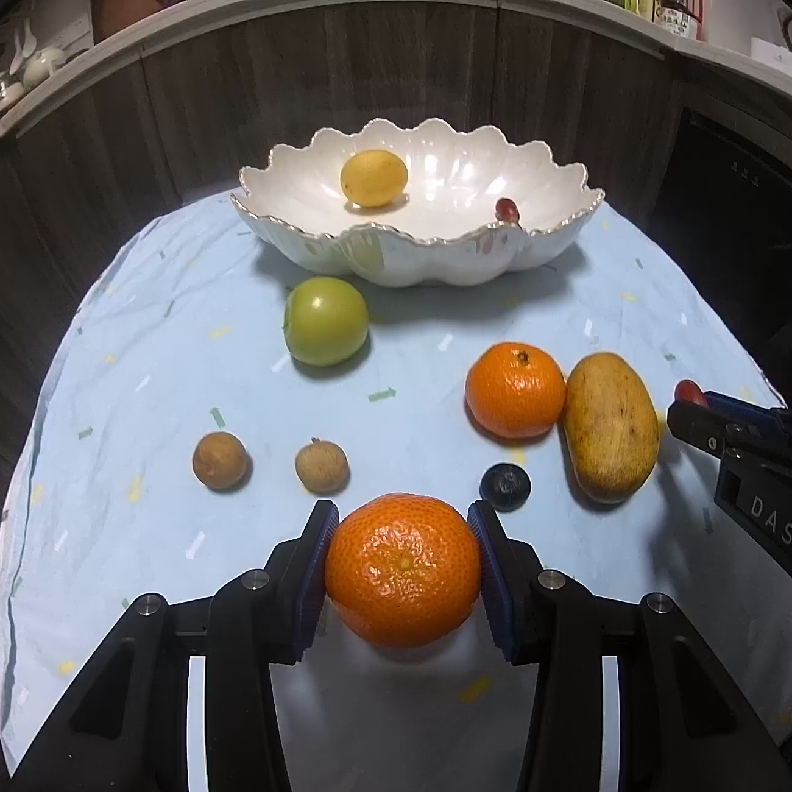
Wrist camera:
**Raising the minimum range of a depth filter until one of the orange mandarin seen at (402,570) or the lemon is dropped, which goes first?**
the orange mandarin

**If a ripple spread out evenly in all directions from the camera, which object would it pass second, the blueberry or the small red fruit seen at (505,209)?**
the small red fruit

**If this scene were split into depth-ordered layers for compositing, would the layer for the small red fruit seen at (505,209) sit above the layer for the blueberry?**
no

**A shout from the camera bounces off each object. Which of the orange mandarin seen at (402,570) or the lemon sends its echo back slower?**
the lemon

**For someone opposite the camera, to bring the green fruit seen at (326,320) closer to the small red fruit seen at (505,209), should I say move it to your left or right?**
left

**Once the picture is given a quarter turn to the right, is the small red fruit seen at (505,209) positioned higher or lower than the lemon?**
lower

